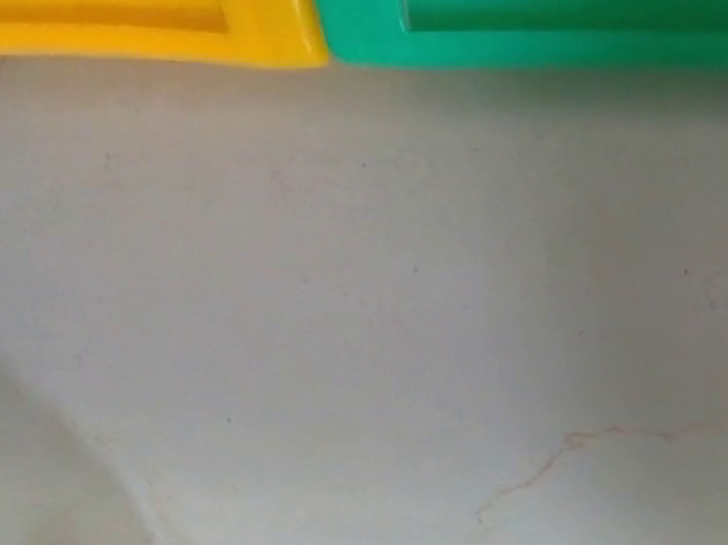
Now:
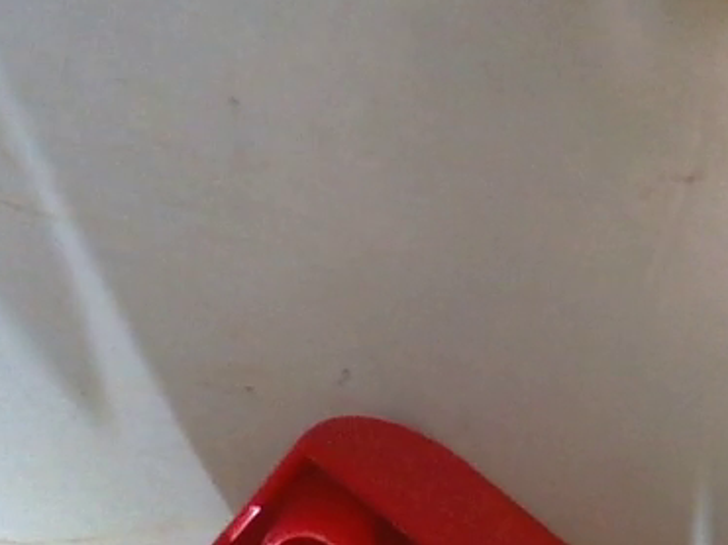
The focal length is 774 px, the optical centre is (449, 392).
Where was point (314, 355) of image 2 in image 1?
out of view
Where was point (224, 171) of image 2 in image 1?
out of view
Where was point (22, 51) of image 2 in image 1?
out of view
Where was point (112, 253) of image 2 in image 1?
out of view
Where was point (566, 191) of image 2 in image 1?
out of view
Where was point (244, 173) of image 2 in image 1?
out of view
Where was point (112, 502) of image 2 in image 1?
out of view
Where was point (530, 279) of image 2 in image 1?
out of view
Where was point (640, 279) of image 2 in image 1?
out of view
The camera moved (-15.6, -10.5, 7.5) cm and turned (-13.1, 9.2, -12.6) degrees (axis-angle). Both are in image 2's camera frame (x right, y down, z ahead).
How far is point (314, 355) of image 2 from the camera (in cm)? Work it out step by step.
In image 1: out of view, so can't triangulate
Depth by eye ≈ 8.6 cm
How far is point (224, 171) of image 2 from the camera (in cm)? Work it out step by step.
In image 1: out of view, so can't triangulate
Depth by eye ≈ 7.9 cm
